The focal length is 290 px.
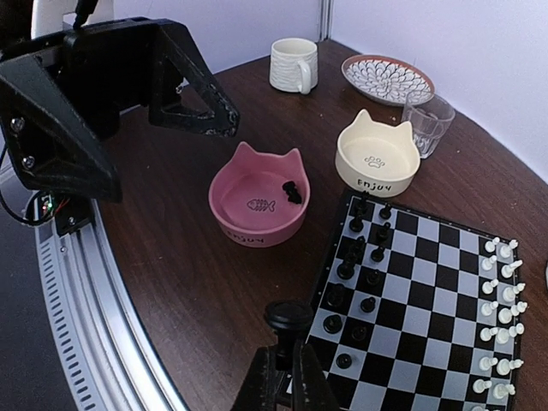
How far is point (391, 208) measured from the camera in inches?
14.50

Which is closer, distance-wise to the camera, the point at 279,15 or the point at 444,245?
the point at 444,245

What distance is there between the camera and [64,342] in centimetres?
26.8

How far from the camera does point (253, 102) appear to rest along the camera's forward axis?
54.4 cm

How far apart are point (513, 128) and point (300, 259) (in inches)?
21.14

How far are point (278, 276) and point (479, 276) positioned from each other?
0.842ft

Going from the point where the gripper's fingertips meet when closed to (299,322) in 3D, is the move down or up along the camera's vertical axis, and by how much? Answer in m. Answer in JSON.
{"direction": "up", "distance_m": 0.018}

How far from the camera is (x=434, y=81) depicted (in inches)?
22.99

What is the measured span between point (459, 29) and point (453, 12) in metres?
0.04

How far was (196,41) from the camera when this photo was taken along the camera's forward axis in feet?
1.92

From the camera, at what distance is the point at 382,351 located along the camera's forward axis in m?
0.26

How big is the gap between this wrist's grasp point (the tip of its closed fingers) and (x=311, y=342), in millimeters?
201

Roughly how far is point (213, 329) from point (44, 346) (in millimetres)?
239

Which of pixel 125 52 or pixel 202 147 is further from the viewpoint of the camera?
pixel 202 147

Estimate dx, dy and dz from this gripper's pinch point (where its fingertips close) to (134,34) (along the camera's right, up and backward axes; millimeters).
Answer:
(-80, 146, -34)

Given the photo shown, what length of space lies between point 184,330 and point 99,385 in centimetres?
12.9

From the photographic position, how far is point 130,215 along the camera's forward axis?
38.7 cm

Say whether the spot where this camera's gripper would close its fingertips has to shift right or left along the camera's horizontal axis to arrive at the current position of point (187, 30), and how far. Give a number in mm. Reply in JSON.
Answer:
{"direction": "left", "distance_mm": 55}

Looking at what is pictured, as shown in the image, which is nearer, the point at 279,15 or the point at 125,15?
the point at 125,15

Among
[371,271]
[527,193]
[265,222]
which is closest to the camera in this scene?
[371,271]

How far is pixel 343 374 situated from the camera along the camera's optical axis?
24.9 cm

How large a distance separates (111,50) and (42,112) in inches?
2.54

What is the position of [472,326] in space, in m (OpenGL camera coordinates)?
(0.225, -0.143, -0.265)

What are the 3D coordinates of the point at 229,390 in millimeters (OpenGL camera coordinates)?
(-51, -192, -255)

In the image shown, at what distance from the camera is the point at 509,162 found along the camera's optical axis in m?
0.45

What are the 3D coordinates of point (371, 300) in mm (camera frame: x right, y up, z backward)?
(100, -104, -290)

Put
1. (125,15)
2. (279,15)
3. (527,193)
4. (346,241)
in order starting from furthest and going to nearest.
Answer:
1. (279,15)
2. (125,15)
3. (527,193)
4. (346,241)
